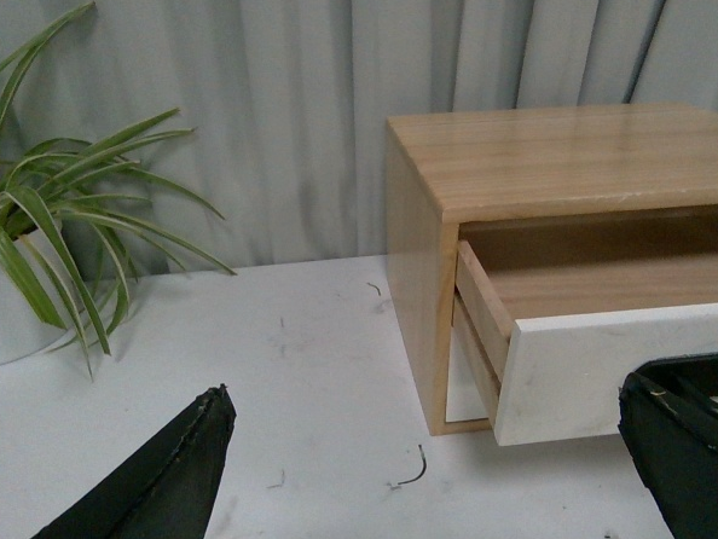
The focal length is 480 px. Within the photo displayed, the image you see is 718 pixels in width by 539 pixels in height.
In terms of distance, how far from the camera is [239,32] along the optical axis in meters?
0.518

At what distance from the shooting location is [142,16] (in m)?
0.497

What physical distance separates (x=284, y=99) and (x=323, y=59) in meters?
0.062

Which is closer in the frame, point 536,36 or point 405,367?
point 405,367

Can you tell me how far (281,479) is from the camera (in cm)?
37.7

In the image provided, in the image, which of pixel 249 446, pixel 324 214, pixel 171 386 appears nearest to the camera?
pixel 249 446

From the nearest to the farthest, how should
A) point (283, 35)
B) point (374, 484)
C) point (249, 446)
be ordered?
point (374, 484) → point (249, 446) → point (283, 35)

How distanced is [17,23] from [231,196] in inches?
10.53

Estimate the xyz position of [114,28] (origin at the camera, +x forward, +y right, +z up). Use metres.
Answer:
(0.501, -0.252, 0.248)

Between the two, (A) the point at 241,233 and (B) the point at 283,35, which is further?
(A) the point at 241,233

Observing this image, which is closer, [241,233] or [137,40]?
[137,40]

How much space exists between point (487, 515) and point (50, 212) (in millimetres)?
447

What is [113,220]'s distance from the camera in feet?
1.648

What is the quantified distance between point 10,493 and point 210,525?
6.55 inches

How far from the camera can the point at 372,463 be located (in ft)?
1.266

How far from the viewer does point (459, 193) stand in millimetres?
320

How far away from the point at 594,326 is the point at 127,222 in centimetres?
52.9

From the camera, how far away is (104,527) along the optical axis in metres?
0.063

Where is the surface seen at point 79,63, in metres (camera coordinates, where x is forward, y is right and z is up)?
(0.515, -0.296, 0.218)

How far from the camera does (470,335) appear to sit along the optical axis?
11.74 inches

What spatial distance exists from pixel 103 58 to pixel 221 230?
22.9 cm

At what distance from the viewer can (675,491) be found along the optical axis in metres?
0.083

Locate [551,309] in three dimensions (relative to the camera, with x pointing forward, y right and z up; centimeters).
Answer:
(34.5, 13.9, -2.9)
